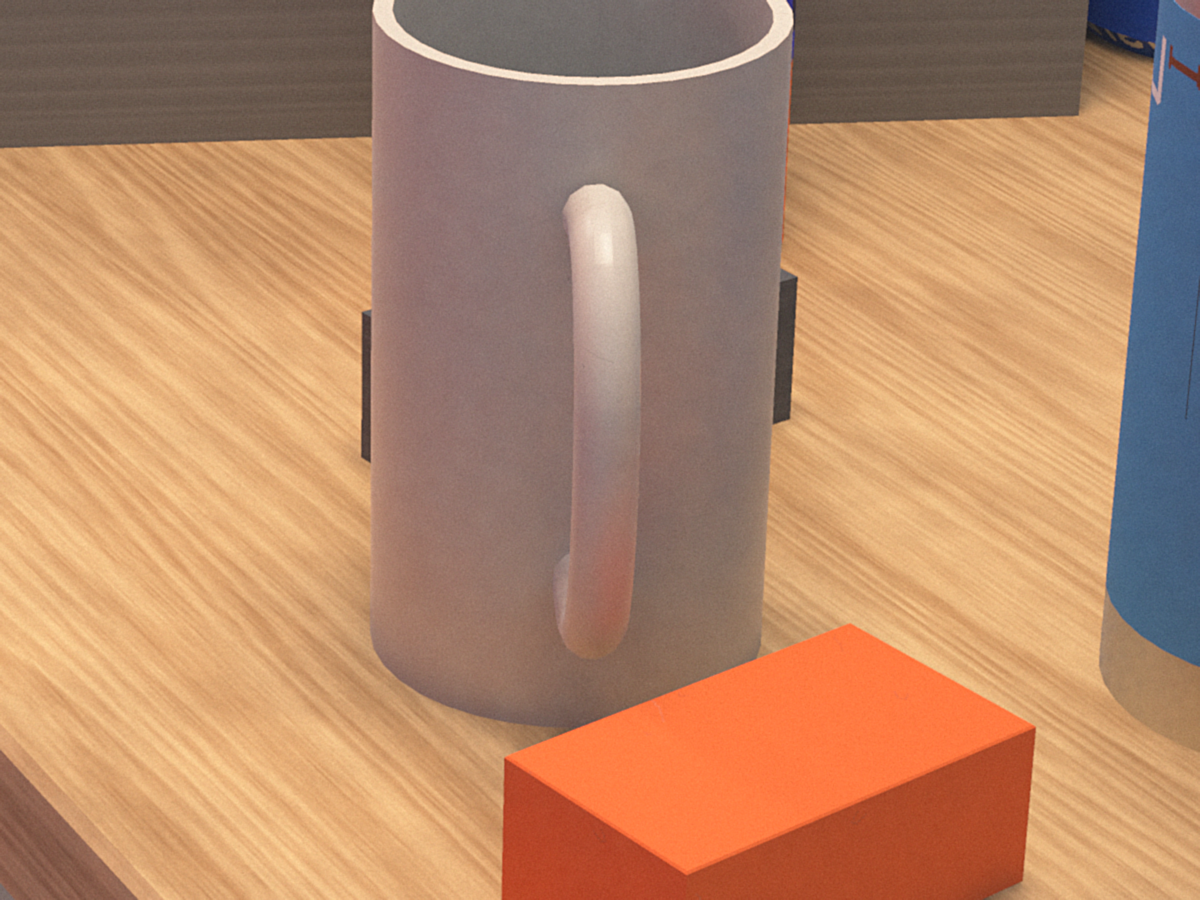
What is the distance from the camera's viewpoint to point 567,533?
0.631 metres

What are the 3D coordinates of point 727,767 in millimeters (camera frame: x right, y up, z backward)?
(18, -46, -582)

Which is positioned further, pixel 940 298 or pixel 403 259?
pixel 940 298

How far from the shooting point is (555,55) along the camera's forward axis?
66.2 centimetres

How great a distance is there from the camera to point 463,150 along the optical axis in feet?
1.996

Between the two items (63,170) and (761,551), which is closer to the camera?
(761,551)

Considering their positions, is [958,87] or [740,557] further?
[958,87]

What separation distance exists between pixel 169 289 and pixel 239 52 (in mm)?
84

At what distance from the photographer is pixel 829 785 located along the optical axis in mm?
578

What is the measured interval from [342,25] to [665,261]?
26.6 centimetres

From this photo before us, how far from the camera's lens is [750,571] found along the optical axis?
655 millimetres

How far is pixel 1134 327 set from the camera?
2.095ft

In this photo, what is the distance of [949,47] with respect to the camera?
2.912 feet

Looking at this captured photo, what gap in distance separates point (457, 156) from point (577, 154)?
1.9cm

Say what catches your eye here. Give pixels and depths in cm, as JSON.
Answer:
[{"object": "block", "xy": [779, 788], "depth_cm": 57.7}]

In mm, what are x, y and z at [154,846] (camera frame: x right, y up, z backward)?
(-67, -60, -610)

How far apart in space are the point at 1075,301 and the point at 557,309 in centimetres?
21.7

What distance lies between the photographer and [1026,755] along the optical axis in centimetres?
59.7
